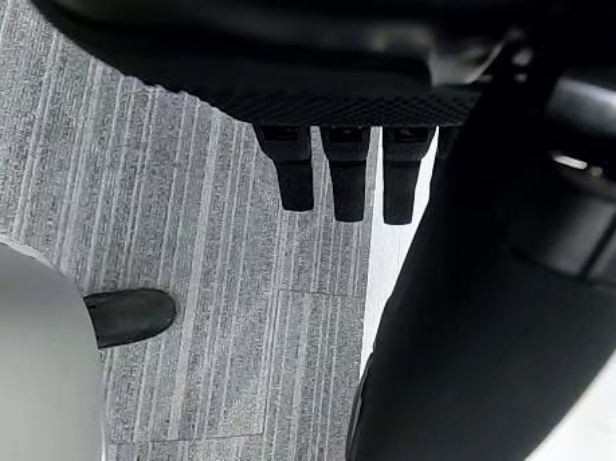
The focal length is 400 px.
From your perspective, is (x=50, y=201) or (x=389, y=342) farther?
(x=50, y=201)

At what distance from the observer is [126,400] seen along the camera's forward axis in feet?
1.793

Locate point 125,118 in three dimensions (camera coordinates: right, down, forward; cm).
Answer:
(-24.0, -15.0, 58.6)

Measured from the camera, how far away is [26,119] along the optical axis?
55.2 centimetres

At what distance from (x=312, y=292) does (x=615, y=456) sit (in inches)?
17.52

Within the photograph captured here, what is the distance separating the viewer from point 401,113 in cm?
6.8

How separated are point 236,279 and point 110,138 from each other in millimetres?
248

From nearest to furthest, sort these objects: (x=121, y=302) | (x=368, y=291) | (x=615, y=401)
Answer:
(x=615, y=401) < (x=121, y=302) < (x=368, y=291)

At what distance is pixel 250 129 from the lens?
2.095 feet

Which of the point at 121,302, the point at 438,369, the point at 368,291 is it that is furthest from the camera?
the point at 368,291

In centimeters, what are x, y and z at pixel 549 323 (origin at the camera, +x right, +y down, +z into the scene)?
(2.9, 1.1, 4.4)

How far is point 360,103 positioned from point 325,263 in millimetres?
591

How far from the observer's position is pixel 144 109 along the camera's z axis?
0.595 meters

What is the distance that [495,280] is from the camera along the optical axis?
0.144 ft

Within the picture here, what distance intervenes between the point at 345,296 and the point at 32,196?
435mm

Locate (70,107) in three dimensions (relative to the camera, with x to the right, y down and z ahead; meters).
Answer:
(-0.298, -0.156, 0.568)

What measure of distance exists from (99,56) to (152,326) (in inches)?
21.25

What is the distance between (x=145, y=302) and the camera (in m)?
0.547

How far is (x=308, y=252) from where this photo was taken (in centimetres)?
64.6

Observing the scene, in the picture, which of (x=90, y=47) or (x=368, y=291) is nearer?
(x=90, y=47)

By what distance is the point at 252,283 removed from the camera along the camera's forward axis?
2.011 feet

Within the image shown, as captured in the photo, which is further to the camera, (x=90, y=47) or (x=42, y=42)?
(x=42, y=42)

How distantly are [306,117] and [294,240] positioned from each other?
0.564m
